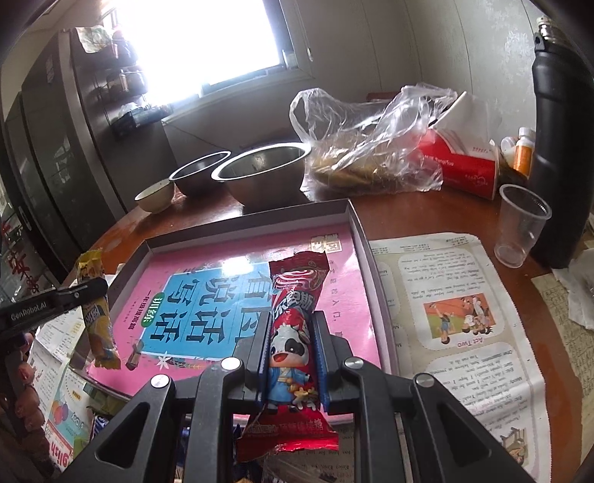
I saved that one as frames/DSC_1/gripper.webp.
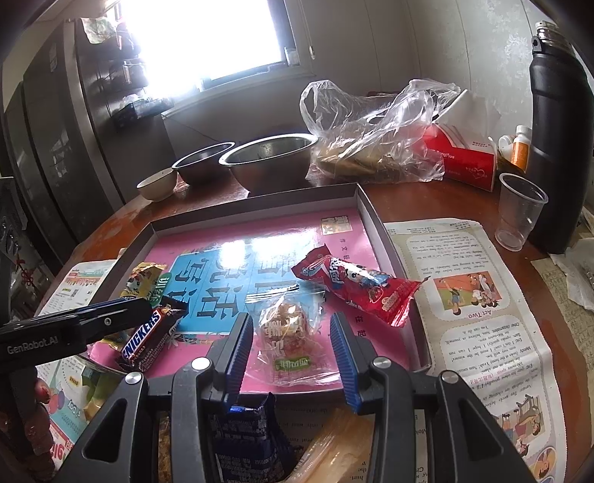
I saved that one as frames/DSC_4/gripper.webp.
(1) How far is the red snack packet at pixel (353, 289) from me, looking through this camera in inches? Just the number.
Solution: 6
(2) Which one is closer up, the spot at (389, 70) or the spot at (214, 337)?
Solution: spot at (214, 337)
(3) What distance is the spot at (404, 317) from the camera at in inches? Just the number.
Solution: 4
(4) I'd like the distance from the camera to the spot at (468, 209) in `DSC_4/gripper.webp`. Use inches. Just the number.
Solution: 10
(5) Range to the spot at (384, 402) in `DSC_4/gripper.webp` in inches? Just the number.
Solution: 2
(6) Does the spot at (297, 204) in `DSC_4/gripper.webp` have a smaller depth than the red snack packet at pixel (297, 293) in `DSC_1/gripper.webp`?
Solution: No.
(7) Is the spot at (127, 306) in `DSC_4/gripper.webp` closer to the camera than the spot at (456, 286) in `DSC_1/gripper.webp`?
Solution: Yes.
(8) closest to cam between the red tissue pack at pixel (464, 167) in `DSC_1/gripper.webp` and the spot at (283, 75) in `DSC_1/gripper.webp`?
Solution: red tissue pack at pixel (464, 167) in `DSC_1/gripper.webp`
